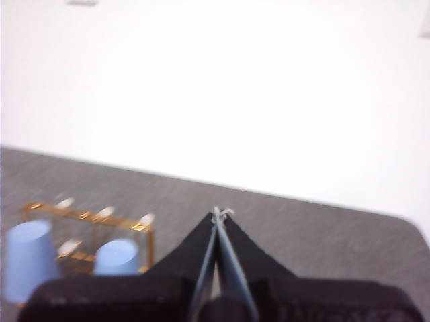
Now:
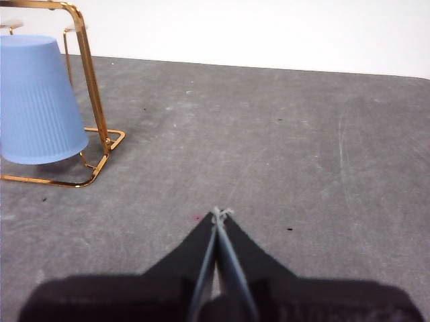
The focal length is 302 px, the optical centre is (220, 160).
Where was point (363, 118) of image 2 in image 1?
[344, 270]
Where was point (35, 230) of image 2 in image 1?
out of view
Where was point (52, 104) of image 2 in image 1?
hidden
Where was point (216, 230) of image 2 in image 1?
on the gripper
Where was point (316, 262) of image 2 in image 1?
out of view
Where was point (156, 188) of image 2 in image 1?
out of view
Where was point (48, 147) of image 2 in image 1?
hidden
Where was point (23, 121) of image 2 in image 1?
hidden
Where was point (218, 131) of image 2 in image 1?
hidden
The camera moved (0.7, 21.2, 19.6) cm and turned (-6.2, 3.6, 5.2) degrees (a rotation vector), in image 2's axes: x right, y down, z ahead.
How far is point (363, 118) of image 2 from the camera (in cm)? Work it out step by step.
Match in image 1: (344, 270)
Lens distortion: small
Without the rotation = (344, 270) rotated by (6.2, -3.6, -5.2) degrees = (326, 222)
Shift in y = 222 - 118 = 104 px
Pixels from centre = 222 - 160 = 62 px
Depth = (focal length * move down - pixels from centre * move ahead) / shift = (302 * 21.2 - 62 * 19.6) / 104 = (6402.4 - 1215.2) / 104 = 5187.2 / 104 = 49.9 cm
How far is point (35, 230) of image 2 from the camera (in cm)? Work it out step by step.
Match in image 1: out of view, so can't triangulate
Depth ~ 27.6 cm
